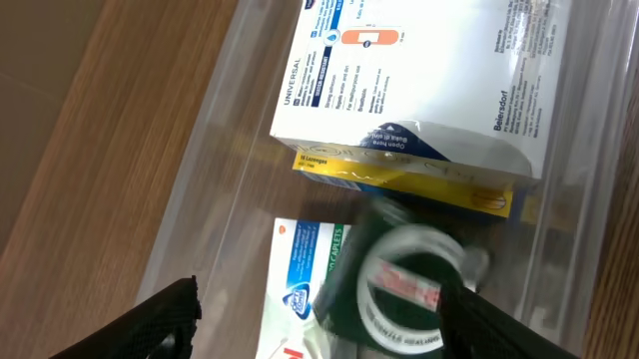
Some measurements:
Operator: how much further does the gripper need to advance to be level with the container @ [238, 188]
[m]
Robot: Roughly 0.140 meters ahead of the tips.
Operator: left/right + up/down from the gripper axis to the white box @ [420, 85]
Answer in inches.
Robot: Move 1.5 inches right and 2.0 inches up.
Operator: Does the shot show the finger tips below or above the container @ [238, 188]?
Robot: In the shot, the finger tips are below the container @ [238, 188].
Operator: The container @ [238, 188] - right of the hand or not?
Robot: no
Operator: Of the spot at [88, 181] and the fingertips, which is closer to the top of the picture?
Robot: The spot at [88, 181] is closer to the top edge than the fingertips.
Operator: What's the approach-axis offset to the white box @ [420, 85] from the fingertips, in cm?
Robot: Something like 5.6 centimeters.
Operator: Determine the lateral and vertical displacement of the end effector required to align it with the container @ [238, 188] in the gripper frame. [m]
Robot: Go 0.060 meters left and 0.038 meters down.
